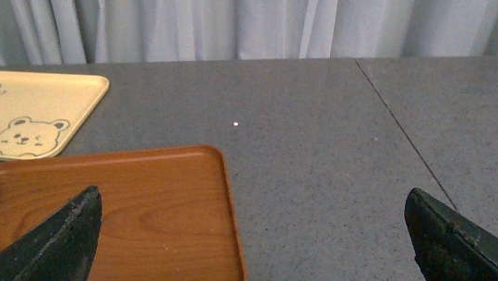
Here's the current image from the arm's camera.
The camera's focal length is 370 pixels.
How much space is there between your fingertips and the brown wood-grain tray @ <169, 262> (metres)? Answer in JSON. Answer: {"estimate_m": 0.282}
